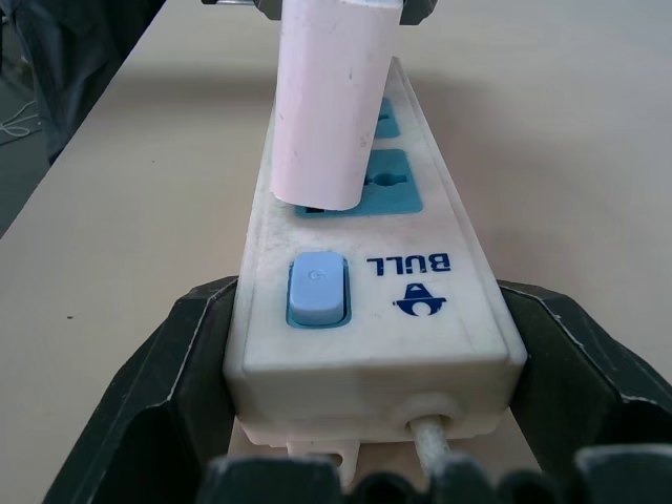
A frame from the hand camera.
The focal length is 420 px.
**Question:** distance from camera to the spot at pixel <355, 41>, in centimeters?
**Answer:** 7.5 cm.

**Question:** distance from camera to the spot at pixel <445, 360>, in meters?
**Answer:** 0.070 m.

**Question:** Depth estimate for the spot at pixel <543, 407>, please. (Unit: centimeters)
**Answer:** 7.1 cm.

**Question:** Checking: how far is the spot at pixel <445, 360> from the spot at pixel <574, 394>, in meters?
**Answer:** 0.020 m.

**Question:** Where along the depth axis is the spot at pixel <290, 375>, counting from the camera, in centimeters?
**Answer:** 7.1 cm.

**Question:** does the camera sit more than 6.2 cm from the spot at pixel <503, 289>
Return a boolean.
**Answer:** True

